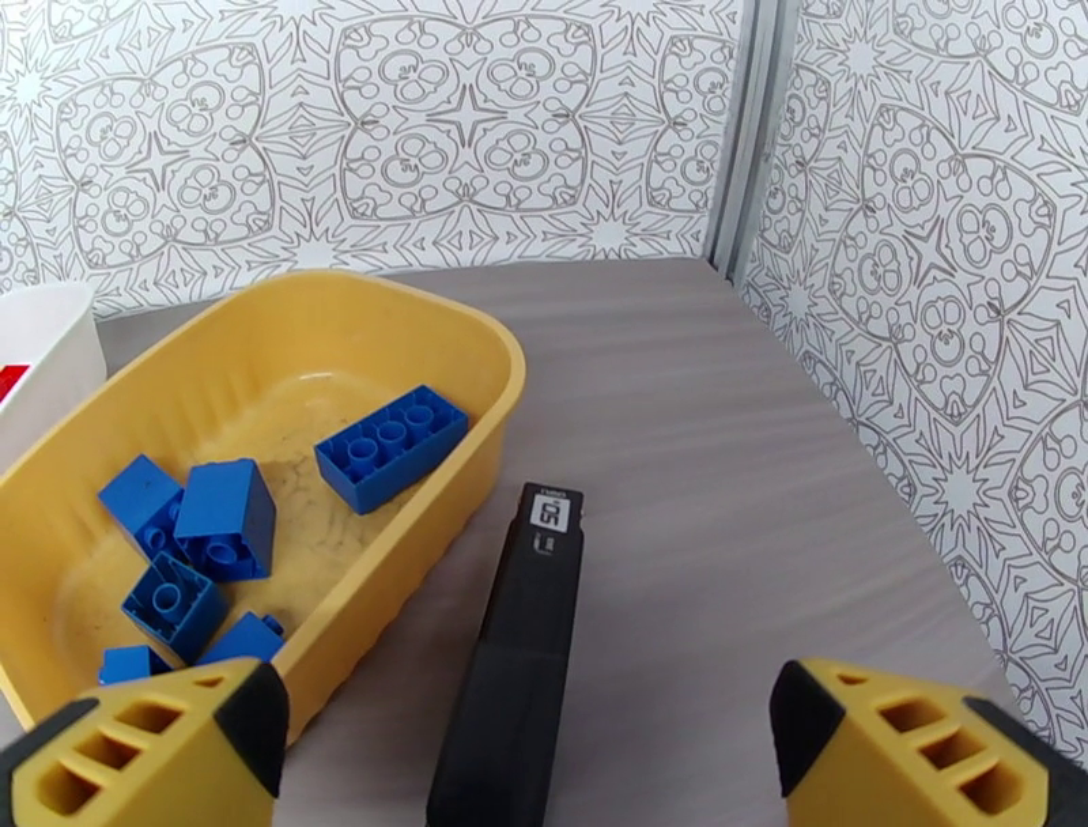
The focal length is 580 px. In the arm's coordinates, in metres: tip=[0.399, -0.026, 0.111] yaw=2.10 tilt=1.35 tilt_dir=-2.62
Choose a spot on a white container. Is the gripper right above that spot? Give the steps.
White container: pixel (76, 363)
Spot straight below the gripper: (546, 765)
Error right in the picture ≈ -0.266 m
Error up in the picture ≈ 0.169 m
Picture right, in the arm's axes = (cos(yaw), sin(yaw)) = (cos(2.10), sin(2.10)) = (-0.505, 0.863)
Picture up, in the arm's axes = (-sin(yaw), cos(yaw)) = (-0.863, -0.505)
Move = error right × picture right + error up × picture up = -0.266 × (-0.505, 0.863) + 0.169 × (-0.863, -0.505) = (-0.012, -0.315) m
New position = tip + move = (0.399, -0.026) + (-0.012, -0.315) = (0.387, -0.341) m
Length of the move = √((-0.012)² + (-0.315)²) = 0.315 m
Lined up (within 0.02 m)? 0.315 ≥ 0.02, so no
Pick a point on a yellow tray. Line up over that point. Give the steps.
Yellow tray: pixel (299, 354)
Spot straight below the gripper: (546, 765)
Error right in the picture ≈ -0.130 m
Error up in the picture ≈ 0.208 m
Picture right, in the arm's axes = (cos(yaw), sin(yaw)) = (cos(2.10), sin(2.10)) = (-0.505, 0.863)
Picture up, in the arm's axes = (-sin(yaw), cos(yaw)) = (-0.863, -0.505)
Move = error right × picture right + error up × picture up = -0.130 × (-0.505, 0.863) + 0.208 × (-0.863, -0.505) = (-0.114, -0.217) m
New position = tip + move = (0.399, -0.026) + (-0.114, -0.217) = (0.285, -0.243) m
Length of the move = √((-0.114)² + (-0.217)²) = 0.245 m
Already lined up (within 0.02 m)? 0.245 ≥ 0.02, so no
